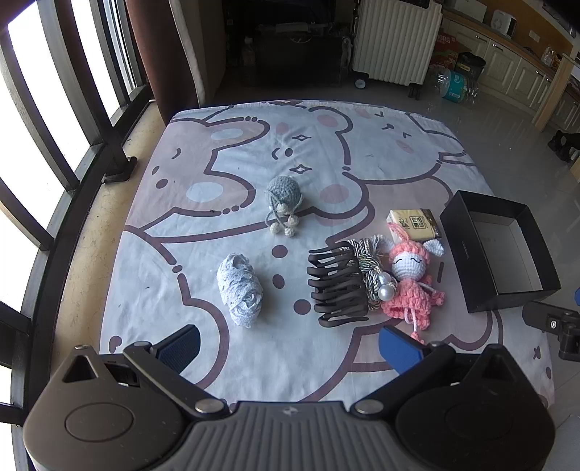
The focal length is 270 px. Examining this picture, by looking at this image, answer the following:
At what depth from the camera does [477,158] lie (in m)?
0.811

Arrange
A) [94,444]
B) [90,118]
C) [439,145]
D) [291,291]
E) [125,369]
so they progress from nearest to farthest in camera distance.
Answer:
[94,444] → [125,369] → [291,291] → [90,118] → [439,145]

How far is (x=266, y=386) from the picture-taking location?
28.7 cm

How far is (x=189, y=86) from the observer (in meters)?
0.515

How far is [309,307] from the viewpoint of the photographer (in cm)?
33.3

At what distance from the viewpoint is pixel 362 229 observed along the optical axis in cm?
39.0

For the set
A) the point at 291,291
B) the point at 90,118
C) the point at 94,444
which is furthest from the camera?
the point at 90,118

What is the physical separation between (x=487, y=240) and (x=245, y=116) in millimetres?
555

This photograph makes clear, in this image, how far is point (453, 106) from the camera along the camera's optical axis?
1020 mm

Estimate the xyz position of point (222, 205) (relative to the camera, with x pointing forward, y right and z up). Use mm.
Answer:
(410, -105, 93)

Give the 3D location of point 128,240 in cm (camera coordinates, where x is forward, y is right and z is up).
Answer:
(39.0, -26.5, 4.0)

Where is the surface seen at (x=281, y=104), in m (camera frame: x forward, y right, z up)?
(0.553, -0.017, 0.373)

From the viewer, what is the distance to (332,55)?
83.4cm

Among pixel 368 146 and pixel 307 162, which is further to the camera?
pixel 368 146

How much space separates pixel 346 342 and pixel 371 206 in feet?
0.722

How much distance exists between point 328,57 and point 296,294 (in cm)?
101.0

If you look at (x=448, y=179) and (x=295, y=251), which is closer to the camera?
(x=295, y=251)

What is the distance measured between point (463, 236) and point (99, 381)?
1.419 ft

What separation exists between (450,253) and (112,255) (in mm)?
589

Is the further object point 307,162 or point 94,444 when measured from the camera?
point 307,162

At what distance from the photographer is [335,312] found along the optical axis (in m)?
0.291

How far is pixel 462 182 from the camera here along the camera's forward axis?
18.36 inches

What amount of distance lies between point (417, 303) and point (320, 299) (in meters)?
0.116
